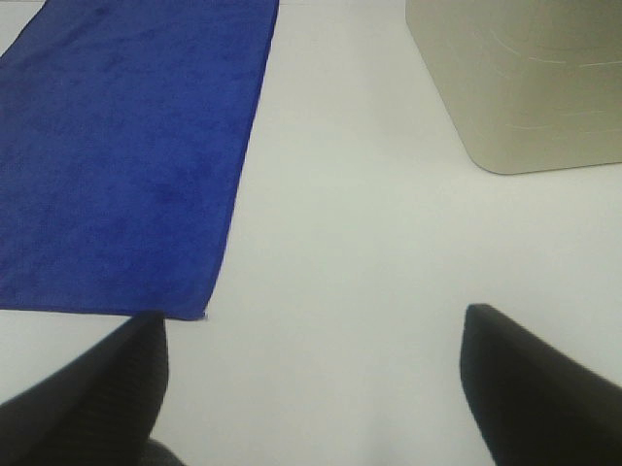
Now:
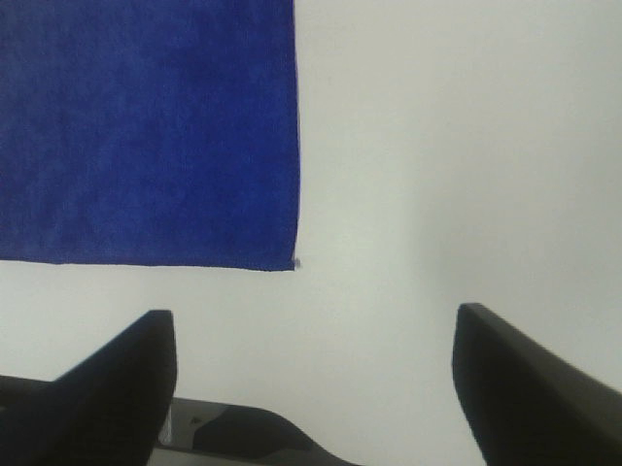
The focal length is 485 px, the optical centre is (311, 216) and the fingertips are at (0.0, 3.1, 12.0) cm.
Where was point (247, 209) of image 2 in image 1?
[177, 278]
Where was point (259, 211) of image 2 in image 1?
[186, 279]
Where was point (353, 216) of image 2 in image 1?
[254, 289]
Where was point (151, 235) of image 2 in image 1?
[88, 291]
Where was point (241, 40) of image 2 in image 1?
[203, 185]
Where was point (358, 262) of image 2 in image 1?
[253, 318]
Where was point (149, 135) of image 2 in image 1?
[116, 226]
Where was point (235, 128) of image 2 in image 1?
[184, 229]
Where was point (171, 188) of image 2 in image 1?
[120, 260]
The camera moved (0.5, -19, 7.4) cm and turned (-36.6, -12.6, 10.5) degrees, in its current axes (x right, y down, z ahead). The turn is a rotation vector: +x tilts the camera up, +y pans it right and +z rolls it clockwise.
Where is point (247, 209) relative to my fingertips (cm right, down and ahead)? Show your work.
Same point in image 1: (177, 278)
Lens distortion: small
With the camera's turn undone = (177, 278) rotated by (36.6, 12.6, -10.5) degrees = (264, -35)
Parallax in y = -35 - 209 = -244 px
Pixels from centre = -35 - 216 = -251 px
Depth = (focal length * move down - pixels from centre * move ahead) / parallax = (485 * (-19) - (-251) * 7.4) / (-244) = (-9215 - (-1857.4)) / (-244) = -7357.6 / (-244) = 30.2 cm
Right of the camera = (x - centre x) * depth / focal length = (247 - 311) * 30.2 / 485 = -4.0 cm
Down from the camera = (y - centre y) * depth / focal length = (209 - 216) * 30.2 / 485 = -0.4 cm
Offset = (right, down, depth) - fingertips = (-4.0, -0.4, 30.2) - (0.0, 3.1, 12.0) = (-4.0, -3.5, 18.2) cm
If I closed now, would that point be between the fingertips? no
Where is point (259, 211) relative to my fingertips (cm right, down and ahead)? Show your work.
Same point in image 1: (186, 279)
Lens distortion: small
With the camera's turn undone = (186, 279) rotated by (36.6, 12.6, -10.5) degrees = (274, -36)
Parallax in y = -36 - 211 = -247 px
Pixels from centre = -36 - 216 = -252 px
Depth = (focal length * move down - pixels from centre * move ahead) / parallax = (485 * (-19) - (-252) * 7.4) / (-247) = (-9215 - (-1864.8)) / (-247) = -7350.2 / (-247) = 29.8 cm
Right of the camera = (x - centre x) * depth / focal length = (259 - 311) * 29.8 / 485 = -3.2 cm
Down from the camera = (y - centre y) * depth / focal length = (211 - 216) * 29.8 / 485 = -0.3 cm
Offset = (right, down, depth) - fingertips = (-3.2, -0.3, 29.8) - (0.0, 3.1, 12.0) = (-3.2, -3.4, 17.8) cm
If I closed now, would that point be between the fingertips? no
